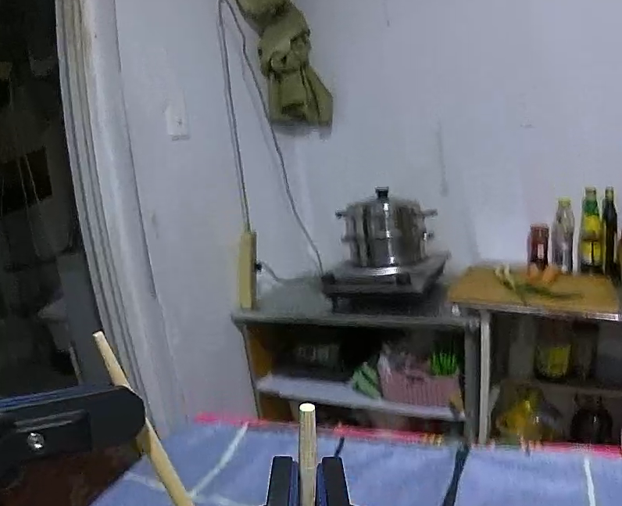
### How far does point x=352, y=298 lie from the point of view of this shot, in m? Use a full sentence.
The estimated depth of point x=352, y=298 from the camera is 1.35 m.

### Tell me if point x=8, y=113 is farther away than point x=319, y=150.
Yes.

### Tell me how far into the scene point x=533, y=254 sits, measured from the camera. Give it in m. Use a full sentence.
The camera is separated from point x=533, y=254 by 1.44 m.

